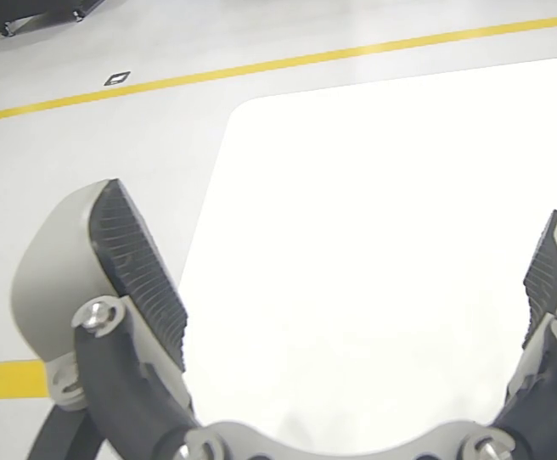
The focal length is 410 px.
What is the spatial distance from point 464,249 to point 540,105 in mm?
186

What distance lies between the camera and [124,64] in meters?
2.416

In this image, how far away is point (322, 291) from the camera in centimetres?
27.6

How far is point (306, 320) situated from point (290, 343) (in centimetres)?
1.7

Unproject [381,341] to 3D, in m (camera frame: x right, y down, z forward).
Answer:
(0.062, 0.067, 0.243)

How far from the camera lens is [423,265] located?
267mm

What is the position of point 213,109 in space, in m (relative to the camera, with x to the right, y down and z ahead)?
(-0.286, -0.536, 1.833)

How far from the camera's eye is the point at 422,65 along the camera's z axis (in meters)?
1.639

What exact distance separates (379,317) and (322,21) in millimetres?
2258

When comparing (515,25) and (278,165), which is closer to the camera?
(278,165)

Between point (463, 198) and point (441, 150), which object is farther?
point (441, 150)

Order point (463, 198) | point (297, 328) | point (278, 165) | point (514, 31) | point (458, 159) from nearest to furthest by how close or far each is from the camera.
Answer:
point (297, 328) < point (463, 198) < point (458, 159) < point (278, 165) < point (514, 31)

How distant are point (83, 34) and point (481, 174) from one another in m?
3.351

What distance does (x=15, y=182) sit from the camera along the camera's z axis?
1.882 m

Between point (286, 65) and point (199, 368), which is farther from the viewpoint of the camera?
point (286, 65)

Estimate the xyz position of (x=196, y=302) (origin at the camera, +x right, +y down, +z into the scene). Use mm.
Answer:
(-55, 49, 296)

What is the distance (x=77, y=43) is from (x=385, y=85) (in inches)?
121.12

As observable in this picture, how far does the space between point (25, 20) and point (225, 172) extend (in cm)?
424.1

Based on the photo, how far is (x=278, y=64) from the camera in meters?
1.953

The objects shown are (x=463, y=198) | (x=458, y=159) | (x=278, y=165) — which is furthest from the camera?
(x=278, y=165)

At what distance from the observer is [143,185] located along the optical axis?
1613 millimetres

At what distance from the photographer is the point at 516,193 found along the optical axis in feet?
0.923

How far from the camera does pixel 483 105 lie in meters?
0.353
